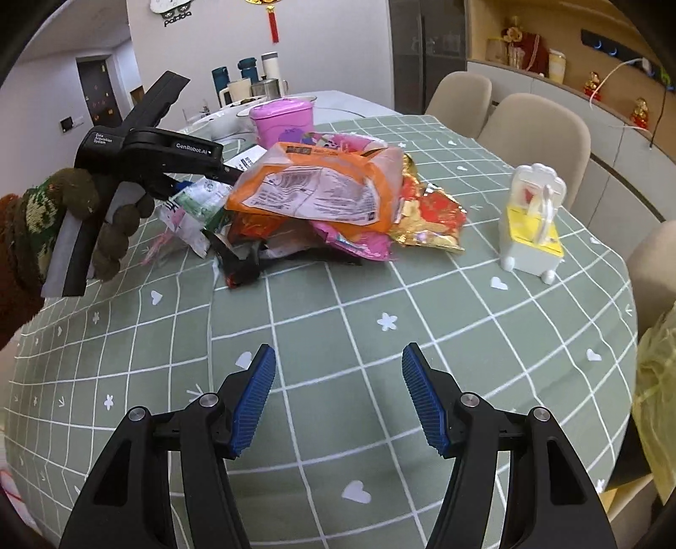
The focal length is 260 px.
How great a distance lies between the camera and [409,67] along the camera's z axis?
1.24 meters

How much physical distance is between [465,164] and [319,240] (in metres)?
0.27

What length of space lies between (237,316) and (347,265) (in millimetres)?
94

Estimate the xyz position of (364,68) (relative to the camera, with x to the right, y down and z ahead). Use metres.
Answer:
(0.183, -1.573, 1.415)

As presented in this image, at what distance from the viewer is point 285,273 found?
0.678 feet

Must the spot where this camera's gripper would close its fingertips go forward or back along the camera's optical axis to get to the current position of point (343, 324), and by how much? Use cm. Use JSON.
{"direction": "forward", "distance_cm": 4.4}

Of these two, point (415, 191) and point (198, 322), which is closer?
point (198, 322)

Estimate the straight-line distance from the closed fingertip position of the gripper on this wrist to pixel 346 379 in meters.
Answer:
0.03

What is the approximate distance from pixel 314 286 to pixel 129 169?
0.18 metres

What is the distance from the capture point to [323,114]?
1.818 ft

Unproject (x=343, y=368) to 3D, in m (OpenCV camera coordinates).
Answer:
(0.002, 0.051, 0.153)

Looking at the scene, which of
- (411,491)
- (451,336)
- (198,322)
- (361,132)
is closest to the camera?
(411,491)

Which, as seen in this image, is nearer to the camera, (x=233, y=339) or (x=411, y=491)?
(x=411, y=491)

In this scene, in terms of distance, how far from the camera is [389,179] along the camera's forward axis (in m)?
0.20

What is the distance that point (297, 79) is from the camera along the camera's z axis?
4.561 feet

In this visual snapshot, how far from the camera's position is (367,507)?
0.10 meters

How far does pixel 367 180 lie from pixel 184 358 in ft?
0.63

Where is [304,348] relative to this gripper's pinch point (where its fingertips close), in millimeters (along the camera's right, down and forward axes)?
(-24, 5, 34)

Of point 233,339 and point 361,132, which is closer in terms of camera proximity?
point 233,339

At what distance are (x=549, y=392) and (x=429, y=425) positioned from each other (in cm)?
12.0

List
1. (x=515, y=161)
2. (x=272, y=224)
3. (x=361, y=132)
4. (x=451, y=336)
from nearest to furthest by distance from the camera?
1. (x=451, y=336)
2. (x=272, y=224)
3. (x=361, y=132)
4. (x=515, y=161)

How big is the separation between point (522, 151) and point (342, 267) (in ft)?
2.64

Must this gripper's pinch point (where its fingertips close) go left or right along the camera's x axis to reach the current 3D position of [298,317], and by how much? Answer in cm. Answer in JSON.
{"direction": "left", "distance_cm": 2.9}

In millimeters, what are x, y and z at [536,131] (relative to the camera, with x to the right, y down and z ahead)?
(606, -468, 524)

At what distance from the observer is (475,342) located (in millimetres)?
153

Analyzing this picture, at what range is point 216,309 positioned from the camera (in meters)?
0.19

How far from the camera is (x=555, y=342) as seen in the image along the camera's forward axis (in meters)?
0.14
